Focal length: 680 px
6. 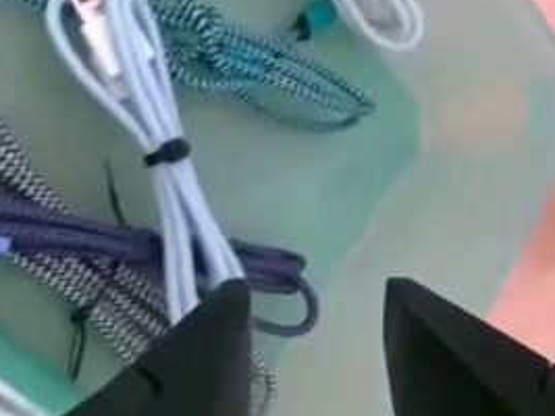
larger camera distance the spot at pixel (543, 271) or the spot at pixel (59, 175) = spot at pixel (543, 271)
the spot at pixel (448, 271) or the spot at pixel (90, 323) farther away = spot at pixel (448, 271)
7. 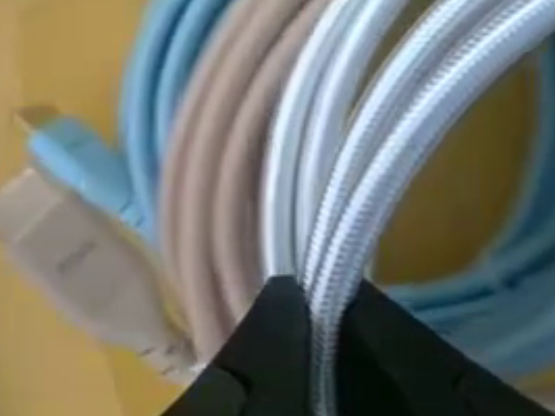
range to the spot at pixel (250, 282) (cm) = 12.1
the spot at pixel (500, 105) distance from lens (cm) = 17.4
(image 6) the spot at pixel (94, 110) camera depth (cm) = 20.3
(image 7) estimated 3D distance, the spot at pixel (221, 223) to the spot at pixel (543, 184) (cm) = 8.5
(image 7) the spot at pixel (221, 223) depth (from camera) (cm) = 11.9
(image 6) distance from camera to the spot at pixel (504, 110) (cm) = 31.1
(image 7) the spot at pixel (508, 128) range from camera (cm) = 17.5
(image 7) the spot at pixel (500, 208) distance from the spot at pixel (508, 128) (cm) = 2.2
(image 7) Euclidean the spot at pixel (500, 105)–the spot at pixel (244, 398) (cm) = 13.1
